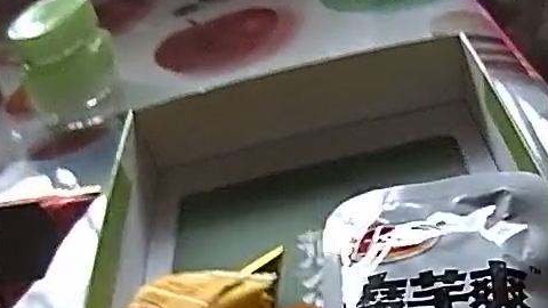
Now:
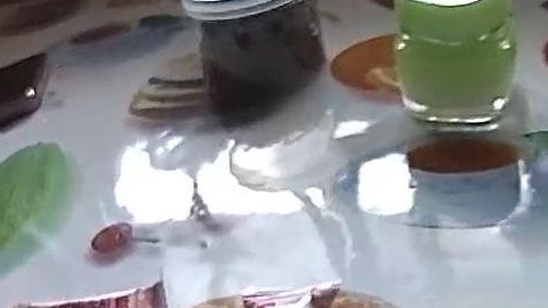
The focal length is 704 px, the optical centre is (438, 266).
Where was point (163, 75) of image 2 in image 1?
out of view
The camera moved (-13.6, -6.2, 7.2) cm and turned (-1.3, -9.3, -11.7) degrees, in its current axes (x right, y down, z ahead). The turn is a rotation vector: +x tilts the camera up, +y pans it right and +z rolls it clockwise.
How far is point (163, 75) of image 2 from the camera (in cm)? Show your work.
In image 1: out of view, so can't triangulate
Depth ≈ 38.1 cm
